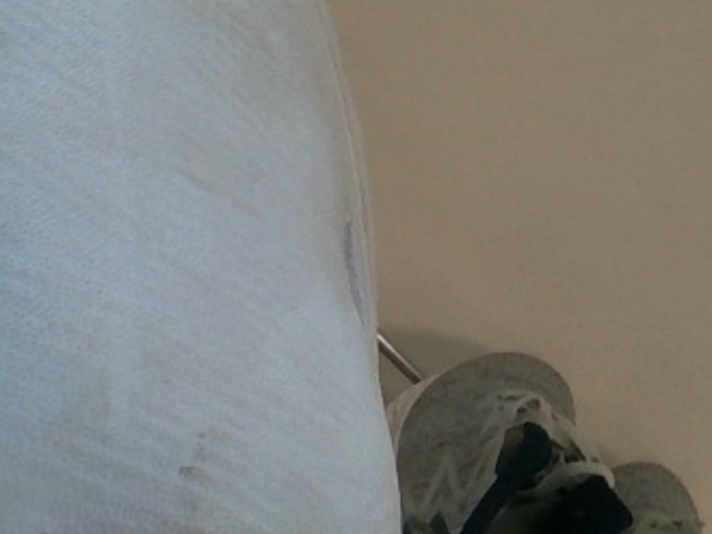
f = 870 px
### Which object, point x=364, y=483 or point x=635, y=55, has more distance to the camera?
point x=635, y=55

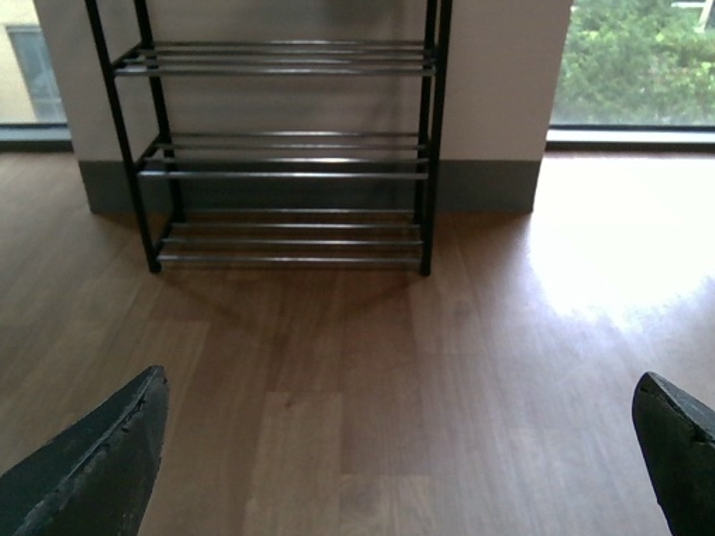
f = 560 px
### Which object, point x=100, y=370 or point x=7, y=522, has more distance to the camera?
point x=100, y=370

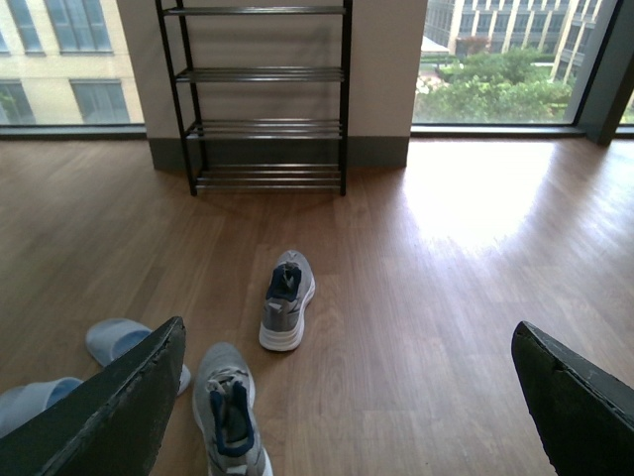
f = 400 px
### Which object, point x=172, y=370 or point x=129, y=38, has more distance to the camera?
point x=129, y=38

